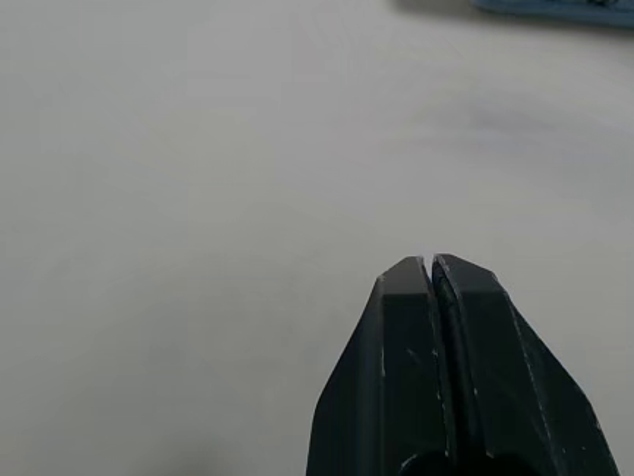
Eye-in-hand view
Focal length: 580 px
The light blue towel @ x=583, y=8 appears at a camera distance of 357 millimeters.
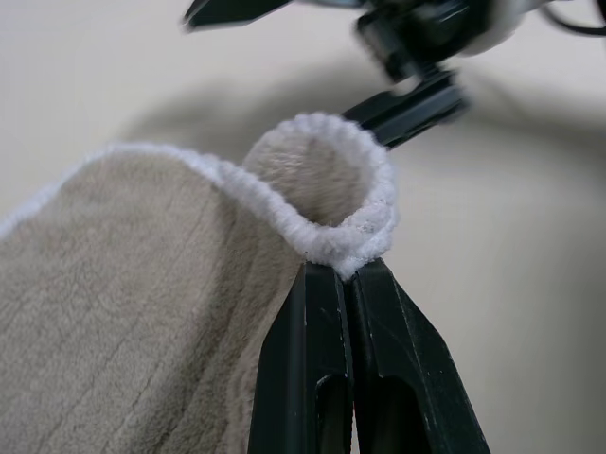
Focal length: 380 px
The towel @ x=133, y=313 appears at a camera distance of 97 millimeters.
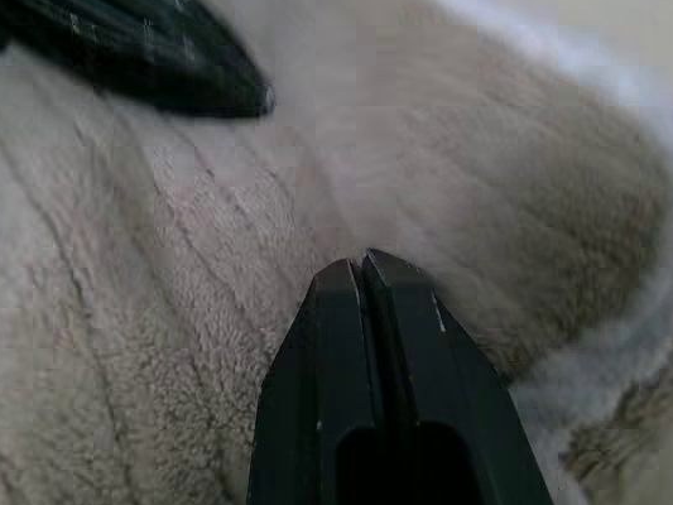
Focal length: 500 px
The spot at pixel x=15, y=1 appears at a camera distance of 105 millimeters.
